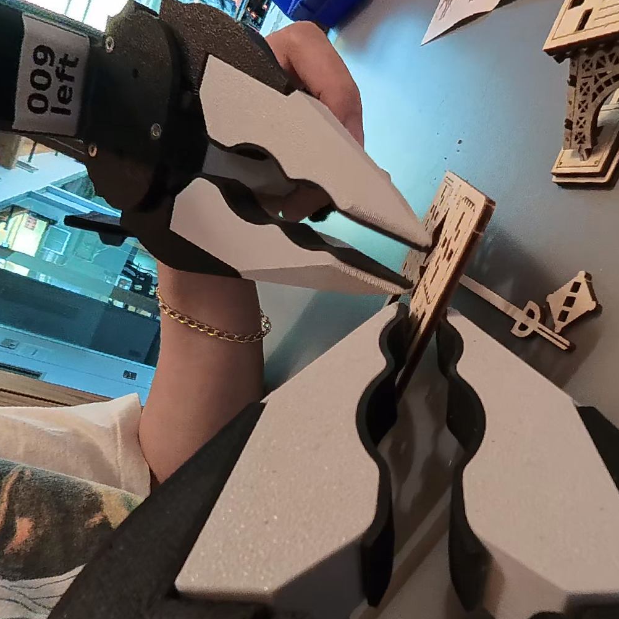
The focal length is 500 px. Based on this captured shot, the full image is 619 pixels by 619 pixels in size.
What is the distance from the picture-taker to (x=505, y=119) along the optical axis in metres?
0.205

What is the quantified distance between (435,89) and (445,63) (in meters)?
0.016

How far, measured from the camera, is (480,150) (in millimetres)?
214

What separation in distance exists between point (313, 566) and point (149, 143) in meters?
0.183

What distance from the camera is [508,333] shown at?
0.500 feet

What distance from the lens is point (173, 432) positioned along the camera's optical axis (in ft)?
1.134

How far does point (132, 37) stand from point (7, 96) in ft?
0.156

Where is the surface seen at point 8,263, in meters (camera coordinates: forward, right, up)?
(5.653, -2.755, 0.387)

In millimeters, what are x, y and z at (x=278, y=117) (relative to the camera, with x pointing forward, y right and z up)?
(175, -7, 61)

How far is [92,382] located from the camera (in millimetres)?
5129

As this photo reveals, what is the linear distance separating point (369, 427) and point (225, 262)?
0.114 metres

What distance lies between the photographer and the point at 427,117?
0.935 ft

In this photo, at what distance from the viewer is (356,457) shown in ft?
0.264

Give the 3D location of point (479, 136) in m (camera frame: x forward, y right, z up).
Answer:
(0.221, 0.079, 0.078)

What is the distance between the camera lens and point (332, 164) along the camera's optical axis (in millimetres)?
164

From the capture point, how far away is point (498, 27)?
243mm
